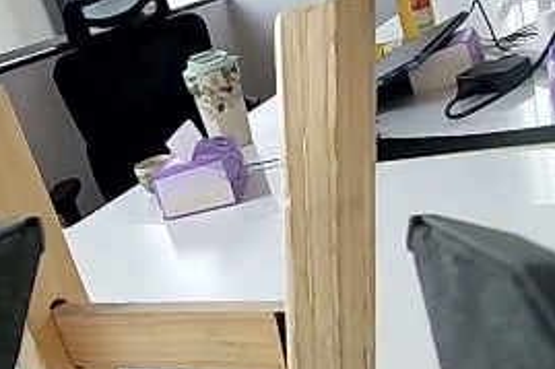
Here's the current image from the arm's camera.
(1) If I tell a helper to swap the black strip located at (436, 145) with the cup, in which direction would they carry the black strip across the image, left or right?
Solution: Left.
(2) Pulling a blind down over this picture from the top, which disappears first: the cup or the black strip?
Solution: The cup.
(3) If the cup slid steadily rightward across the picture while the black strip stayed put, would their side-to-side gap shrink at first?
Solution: Yes.
